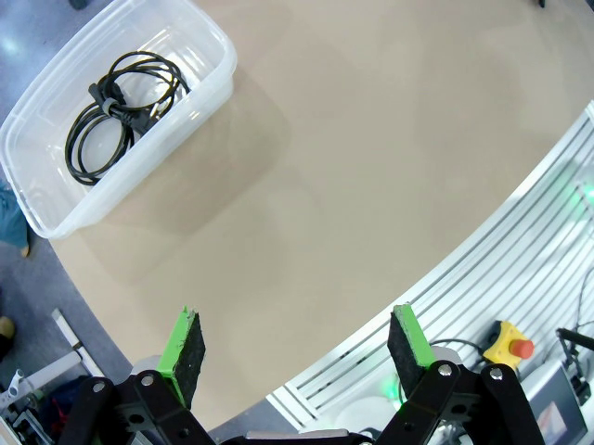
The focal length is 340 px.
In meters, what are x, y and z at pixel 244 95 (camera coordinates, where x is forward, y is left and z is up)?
(0.440, 0.073, 0.185)

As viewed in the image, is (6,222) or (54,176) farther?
(6,222)

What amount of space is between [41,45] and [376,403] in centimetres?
226.0

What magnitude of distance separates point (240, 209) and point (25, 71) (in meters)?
1.936

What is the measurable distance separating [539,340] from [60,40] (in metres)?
2.373

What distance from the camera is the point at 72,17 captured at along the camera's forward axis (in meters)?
1.311

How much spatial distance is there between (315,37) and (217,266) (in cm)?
35.7

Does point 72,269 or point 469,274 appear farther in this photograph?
point 469,274

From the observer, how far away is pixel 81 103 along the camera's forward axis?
16.52 inches

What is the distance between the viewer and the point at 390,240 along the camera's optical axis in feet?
1.445

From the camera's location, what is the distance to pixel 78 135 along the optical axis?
1.394ft

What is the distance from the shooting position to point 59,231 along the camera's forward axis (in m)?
0.328

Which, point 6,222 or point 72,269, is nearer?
point 72,269

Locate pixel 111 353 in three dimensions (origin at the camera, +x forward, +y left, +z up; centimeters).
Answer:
(130.7, 84.8, -57.2)

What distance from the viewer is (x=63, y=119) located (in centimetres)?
41.5

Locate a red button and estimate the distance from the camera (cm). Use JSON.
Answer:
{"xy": [525, 349], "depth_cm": 48.4}

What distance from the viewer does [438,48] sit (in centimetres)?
43.6

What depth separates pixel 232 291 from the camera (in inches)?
17.44
